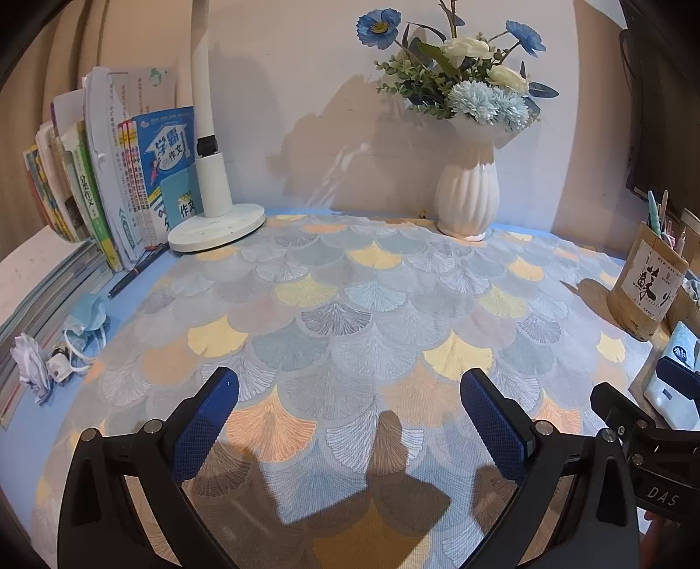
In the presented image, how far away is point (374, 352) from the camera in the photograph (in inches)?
7.35

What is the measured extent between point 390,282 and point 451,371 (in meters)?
0.109

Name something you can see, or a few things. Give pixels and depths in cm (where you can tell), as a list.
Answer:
- white desk lamp (215,219): 36.6 cm
- pen (136,271): 27.8 cm
- blue face mask (87,313)
- crumpled white tissue (30,366)

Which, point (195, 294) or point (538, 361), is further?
point (195, 294)

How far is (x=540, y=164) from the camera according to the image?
33.7 cm

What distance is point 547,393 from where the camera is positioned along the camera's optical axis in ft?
0.483

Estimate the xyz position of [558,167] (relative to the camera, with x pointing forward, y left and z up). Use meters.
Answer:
(0.331, -0.380, 0.223)

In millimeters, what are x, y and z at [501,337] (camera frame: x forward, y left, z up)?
(195, -128, -38)

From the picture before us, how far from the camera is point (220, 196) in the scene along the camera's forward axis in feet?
1.194

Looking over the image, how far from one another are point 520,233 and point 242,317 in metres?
0.438

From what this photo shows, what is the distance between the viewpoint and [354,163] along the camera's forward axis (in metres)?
0.385

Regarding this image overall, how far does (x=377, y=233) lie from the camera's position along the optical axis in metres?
0.324

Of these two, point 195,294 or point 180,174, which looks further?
point 180,174

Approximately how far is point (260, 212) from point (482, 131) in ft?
1.052

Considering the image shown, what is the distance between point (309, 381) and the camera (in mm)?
166

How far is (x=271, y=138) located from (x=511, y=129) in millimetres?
346

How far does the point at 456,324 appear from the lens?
0.208 metres

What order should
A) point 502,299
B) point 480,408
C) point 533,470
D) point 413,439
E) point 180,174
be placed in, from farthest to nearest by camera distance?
point 180,174 > point 502,299 > point 413,439 > point 480,408 > point 533,470
